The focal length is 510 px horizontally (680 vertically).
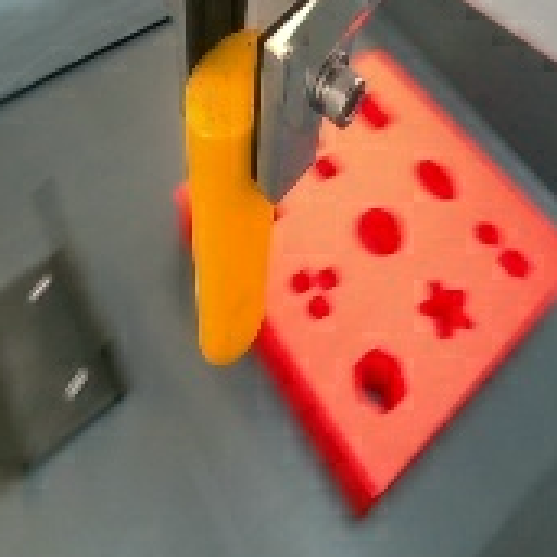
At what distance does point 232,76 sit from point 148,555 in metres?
0.289

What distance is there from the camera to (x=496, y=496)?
0.394 m

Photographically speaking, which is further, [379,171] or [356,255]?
[379,171]

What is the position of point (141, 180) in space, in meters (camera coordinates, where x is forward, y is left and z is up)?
(0.474, 0.131, 0.070)

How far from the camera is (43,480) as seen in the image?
1.184ft

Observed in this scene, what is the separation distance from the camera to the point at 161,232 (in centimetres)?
45.3

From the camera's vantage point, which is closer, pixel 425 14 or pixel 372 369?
pixel 372 369

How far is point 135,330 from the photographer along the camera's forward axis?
41.4cm

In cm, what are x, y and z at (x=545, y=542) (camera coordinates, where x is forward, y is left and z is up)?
(36.1, -17.2, -12.8)

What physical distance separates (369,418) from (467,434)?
101 mm

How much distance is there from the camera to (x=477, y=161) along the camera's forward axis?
1.493 ft

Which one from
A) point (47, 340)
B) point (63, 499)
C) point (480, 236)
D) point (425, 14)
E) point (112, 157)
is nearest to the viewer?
point (63, 499)

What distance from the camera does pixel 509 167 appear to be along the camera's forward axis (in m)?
0.522

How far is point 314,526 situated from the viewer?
0.372 metres

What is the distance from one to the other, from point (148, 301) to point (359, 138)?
0.698ft

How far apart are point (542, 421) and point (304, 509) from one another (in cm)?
19.4

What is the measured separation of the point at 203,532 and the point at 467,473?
0.196 m

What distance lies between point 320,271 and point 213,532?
0.529 ft

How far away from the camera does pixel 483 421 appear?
416 mm

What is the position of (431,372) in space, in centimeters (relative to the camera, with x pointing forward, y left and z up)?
(37.2, -10.5, -4.9)

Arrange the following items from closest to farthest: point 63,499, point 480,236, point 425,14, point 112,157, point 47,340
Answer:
point 63,499 → point 47,340 → point 480,236 → point 112,157 → point 425,14

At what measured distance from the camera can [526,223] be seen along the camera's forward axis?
43.4 cm

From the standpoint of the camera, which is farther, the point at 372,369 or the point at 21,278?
the point at 21,278
